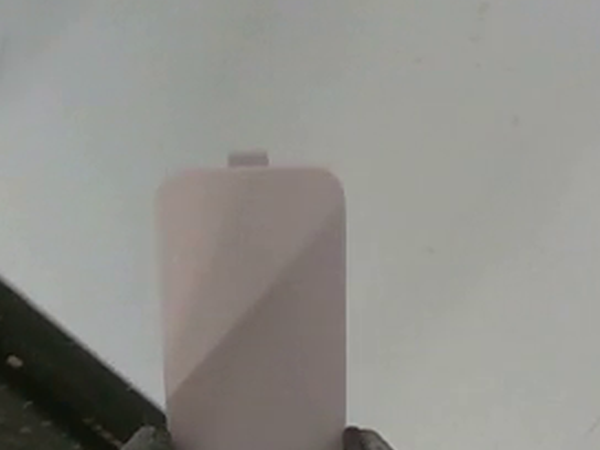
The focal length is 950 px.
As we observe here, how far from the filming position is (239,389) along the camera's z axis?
0.137 meters

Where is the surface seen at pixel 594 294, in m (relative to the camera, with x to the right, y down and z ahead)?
(0.105, 0.025, 0.343)

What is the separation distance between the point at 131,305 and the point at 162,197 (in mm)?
233

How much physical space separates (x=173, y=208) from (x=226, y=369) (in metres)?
0.024

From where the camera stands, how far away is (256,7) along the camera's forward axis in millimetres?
351

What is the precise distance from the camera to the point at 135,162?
14.00 inches

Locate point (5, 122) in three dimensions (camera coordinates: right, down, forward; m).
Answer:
(-0.111, -0.038, 0.360)

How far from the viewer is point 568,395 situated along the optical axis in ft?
1.130

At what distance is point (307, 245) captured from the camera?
135mm

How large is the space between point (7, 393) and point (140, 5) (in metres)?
0.155

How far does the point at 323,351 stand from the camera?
138mm

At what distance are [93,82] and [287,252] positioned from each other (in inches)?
9.48

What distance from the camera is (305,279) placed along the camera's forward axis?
0.446 feet

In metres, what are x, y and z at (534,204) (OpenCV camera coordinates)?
(0.083, -0.007, 0.345)

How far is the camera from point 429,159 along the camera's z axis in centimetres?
34.7

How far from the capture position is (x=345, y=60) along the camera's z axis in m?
0.349

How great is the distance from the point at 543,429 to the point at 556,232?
0.072 meters

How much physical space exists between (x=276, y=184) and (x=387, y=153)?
8.64 inches
